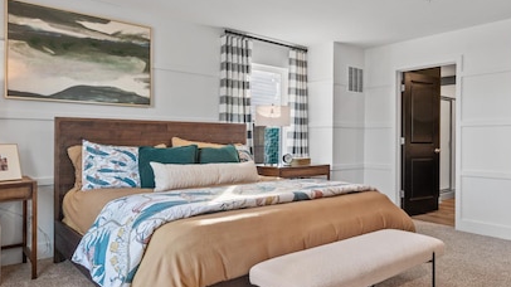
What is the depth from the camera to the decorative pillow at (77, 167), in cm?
340.4
